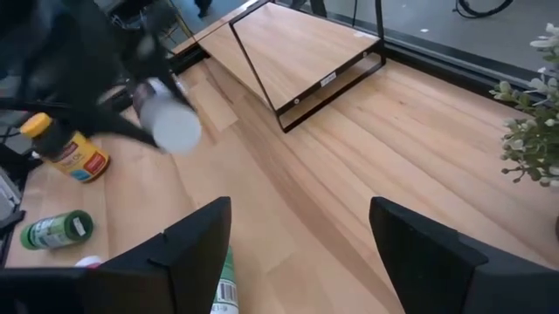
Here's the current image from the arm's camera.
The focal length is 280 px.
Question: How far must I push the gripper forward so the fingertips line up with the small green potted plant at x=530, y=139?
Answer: Roughly 6.0 centimeters

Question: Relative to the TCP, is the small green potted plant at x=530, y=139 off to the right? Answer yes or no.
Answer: Yes

